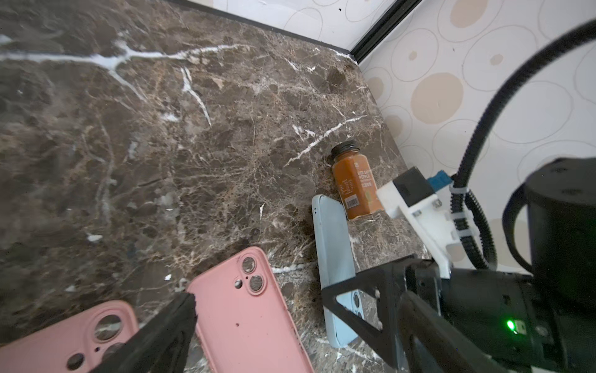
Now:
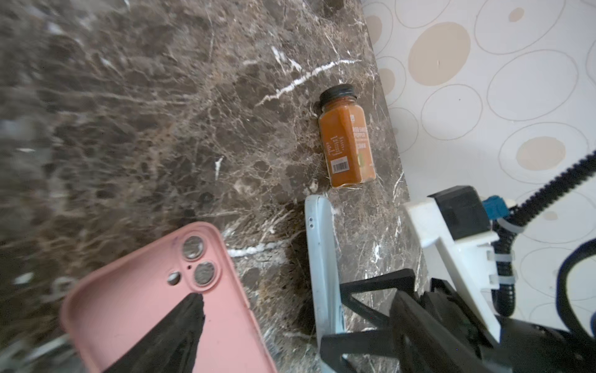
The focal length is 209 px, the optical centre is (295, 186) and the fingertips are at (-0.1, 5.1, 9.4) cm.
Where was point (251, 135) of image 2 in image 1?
[282, 187]
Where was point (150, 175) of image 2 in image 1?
[223, 218]
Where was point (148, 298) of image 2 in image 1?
[224, 296]
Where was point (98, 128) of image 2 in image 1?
[198, 194]
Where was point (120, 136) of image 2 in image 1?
[208, 197]
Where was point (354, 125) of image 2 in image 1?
[358, 169]
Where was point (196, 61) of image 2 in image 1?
[246, 146]
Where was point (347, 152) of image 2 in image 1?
[355, 190]
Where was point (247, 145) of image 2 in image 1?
[279, 194]
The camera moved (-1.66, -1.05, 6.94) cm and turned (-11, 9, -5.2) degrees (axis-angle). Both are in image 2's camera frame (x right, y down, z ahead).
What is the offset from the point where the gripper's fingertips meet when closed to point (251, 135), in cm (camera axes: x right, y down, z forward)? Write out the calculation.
Match in image 1: (282, 187)
Lens distortion: small
Corrected for the turn = (282, 187) rotated by (11, -9, 5.2) degrees = (250, 143)
Parallax in y = 143 − 135 = 8 px, too small to triangulate
Depth by eye ≈ 18.1 cm
Right of the camera ≈ -3.8 cm
Down from the camera ≈ -4.1 cm
Offset = (right, down, depth) − fingertips = (-3.8, -4.1, 18.1) − (-0.1, 5.1, 9.4) = (-3.7, -9.2, 8.7) cm
Between the fingers? no
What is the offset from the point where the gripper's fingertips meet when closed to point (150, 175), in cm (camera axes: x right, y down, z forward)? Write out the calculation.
Match in image 1: (223, 218)
Lens distortion: small
Corrected for the turn = (223, 218) rotated by (11, -9, 5.2) degrees = (184, 170)
Parallax in x = 184 − 150 = 34 px
Pixels from centre = 184 − 295 = -111 px
Depth = (focal length × move right − pixels from centre × move ahead) / parallax = (209 × (-1.66) − (-111) × 6.94) / 34 = (-346.94 − (-770.34)) / 34 = 423.4 / 34 = 12.5 cm
Right of the camera = (x − centre x) × depth / focal length = (150 − 295) × 12.5 / 209 = -8.7 cm
Down from the camera = (y − centre y) × depth / focal length = (175 − 186) × 12.5 / 209 = -0.7 cm
Offset = (right, down, depth) − fingertips = (-8.7, -0.7, 12.5) − (-0.1, 5.1, 9.4) = (-8.6, -5.8, 3.1) cm
Between the fingers? no
